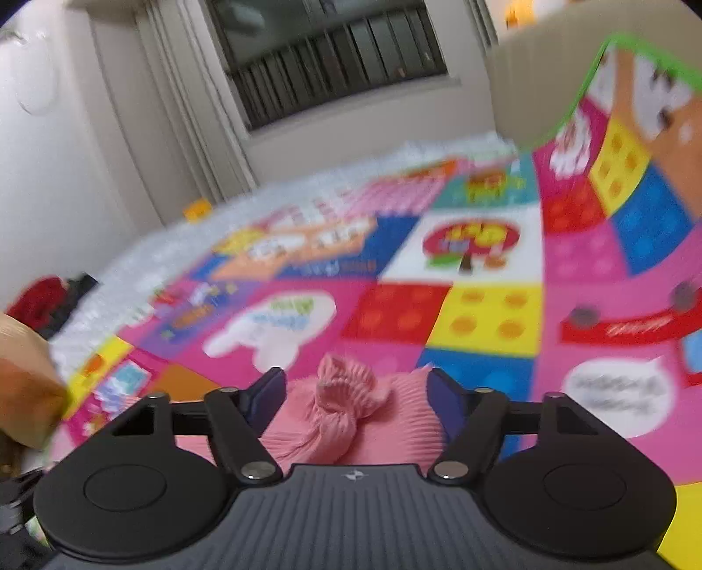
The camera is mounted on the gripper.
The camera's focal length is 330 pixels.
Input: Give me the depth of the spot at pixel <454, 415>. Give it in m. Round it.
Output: 0.1 metres
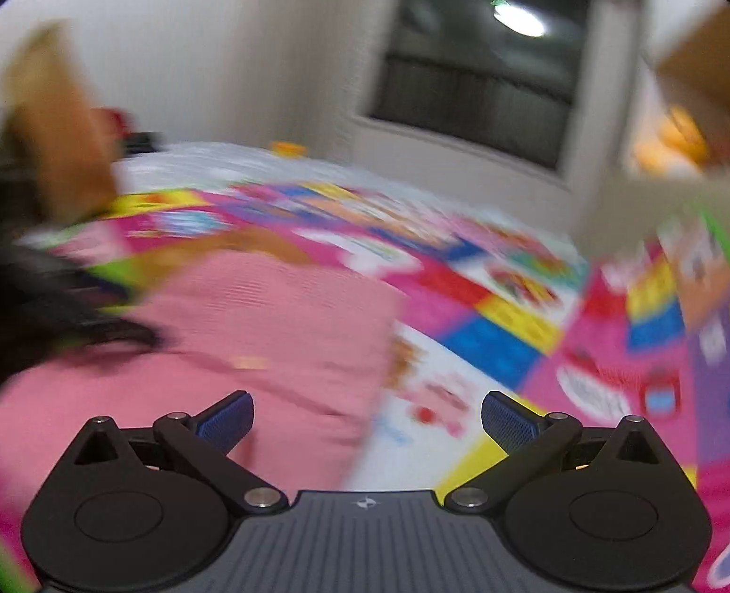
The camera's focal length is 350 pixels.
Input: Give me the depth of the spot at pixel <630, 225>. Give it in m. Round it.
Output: 0.6 metres
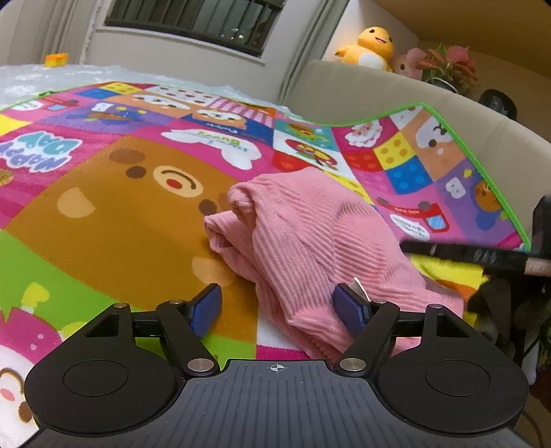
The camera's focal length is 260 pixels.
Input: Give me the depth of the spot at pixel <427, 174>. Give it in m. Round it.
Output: 0.5 metres
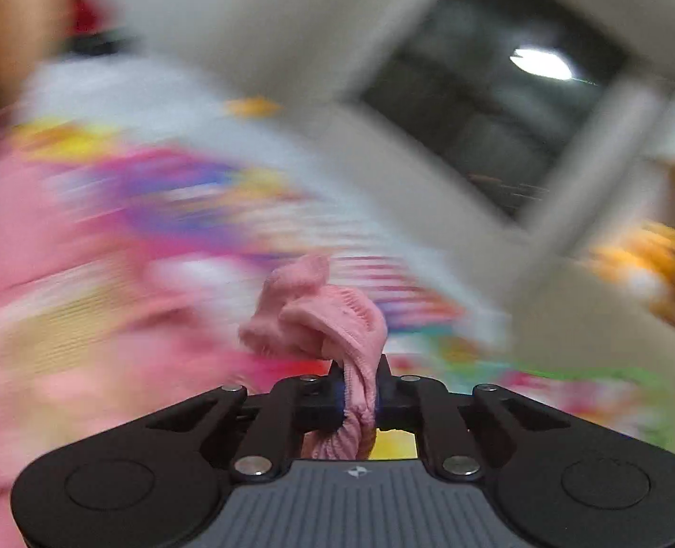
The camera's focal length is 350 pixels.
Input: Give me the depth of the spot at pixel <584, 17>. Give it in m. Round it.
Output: 1.4 metres
